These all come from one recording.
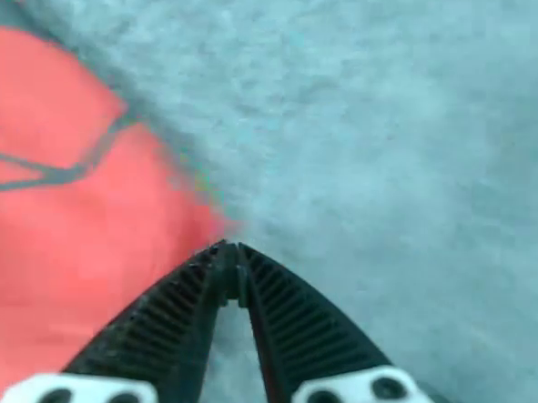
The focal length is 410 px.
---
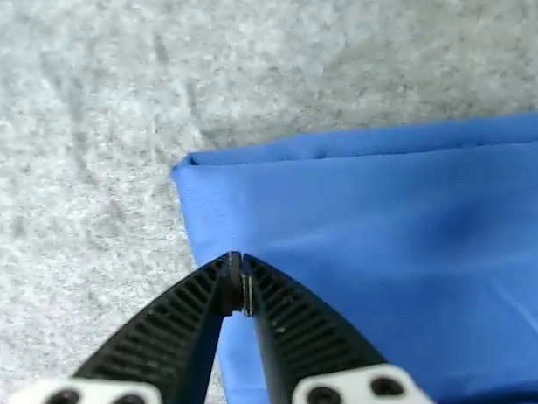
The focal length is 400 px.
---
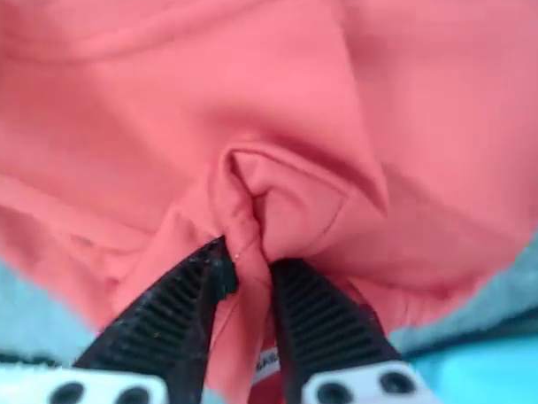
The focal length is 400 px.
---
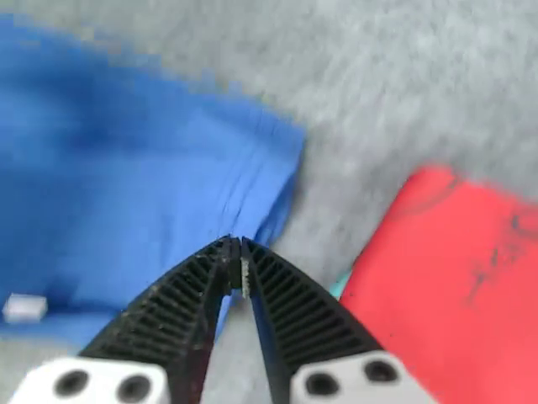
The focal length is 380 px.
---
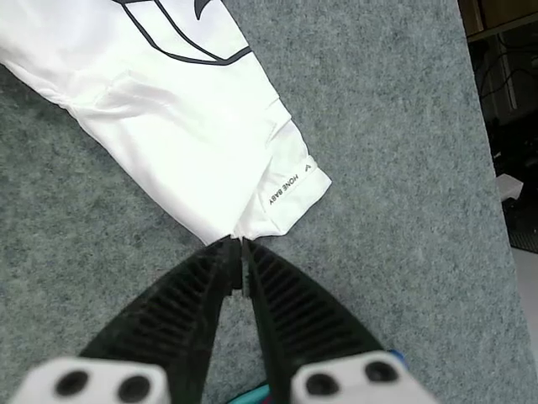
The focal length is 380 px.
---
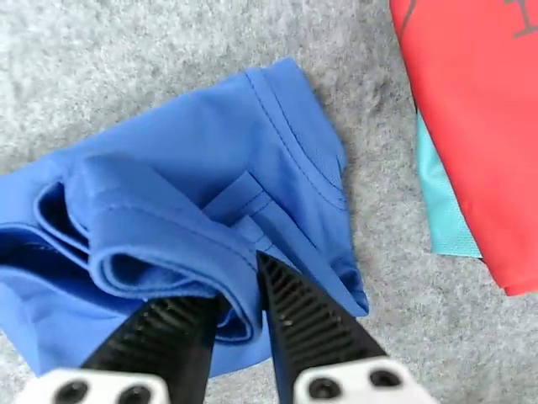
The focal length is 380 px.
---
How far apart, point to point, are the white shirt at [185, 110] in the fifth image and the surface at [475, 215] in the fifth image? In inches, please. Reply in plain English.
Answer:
Taking depth into account, the white shirt at [185, 110] in the fifth image and the surface at [475, 215] in the fifth image are 11.5in apart.
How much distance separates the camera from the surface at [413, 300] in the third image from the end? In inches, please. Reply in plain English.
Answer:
The distance between the camera and the surface at [413, 300] in the third image from the end comes out to 6.2in.
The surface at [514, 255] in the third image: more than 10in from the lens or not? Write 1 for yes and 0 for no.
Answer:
0
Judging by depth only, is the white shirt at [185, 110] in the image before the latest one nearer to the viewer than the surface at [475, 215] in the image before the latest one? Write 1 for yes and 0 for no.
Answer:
1
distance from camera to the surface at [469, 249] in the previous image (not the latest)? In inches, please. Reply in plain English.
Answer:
The surface at [469, 249] in the previous image (not the latest) has a depth from the camera of 14.8in.
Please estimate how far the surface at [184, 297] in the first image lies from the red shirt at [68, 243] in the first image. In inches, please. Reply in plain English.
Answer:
The estimated distance from the red shirt at [68, 243] in the first image to the surface at [184, 297] in the first image is 2.4in.
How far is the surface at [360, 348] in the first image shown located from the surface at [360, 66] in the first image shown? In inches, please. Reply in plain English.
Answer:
The 3D distance between the surface at [360, 348] in the first image shown and the surface at [360, 66] in the first image shown comes to 3.5in.
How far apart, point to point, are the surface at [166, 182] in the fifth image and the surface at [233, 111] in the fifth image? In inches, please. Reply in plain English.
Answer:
The surface at [166, 182] in the fifth image and the surface at [233, 111] in the fifth image are 2.8in apart.
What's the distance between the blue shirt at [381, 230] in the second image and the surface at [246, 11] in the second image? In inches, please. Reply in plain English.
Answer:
The distance separating the blue shirt at [381, 230] in the second image and the surface at [246, 11] in the second image is roughly 3.4in.
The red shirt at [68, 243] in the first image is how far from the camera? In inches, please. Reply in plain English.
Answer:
By my estimate, the red shirt at [68, 243] in the first image is 5.6in from the camera.
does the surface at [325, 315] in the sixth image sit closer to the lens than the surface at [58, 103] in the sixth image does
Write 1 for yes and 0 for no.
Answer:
1
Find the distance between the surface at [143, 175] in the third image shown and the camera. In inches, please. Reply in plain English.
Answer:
The surface at [143, 175] in the third image shown is at a depth of 5.8in.
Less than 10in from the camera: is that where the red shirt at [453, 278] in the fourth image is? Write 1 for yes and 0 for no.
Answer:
1
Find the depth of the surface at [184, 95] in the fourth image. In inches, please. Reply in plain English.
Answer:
Relative to the camera, the surface at [184, 95] in the fourth image sits at a depth of 6.7in.
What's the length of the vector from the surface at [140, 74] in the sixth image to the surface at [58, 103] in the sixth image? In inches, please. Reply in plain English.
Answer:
The direct distance between the surface at [140, 74] in the sixth image and the surface at [58, 103] in the sixth image works out to 1.6in.
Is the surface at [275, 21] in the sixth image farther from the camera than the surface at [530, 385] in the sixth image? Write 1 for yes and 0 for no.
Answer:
0
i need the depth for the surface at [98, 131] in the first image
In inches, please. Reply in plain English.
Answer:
The distance between the lens and the surface at [98, 131] in the first image is 5.2in.
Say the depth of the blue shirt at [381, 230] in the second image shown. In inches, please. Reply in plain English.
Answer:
The distance between the camera and the blue shirt at [381, 230] in the second image shown comes out to 5.7in.
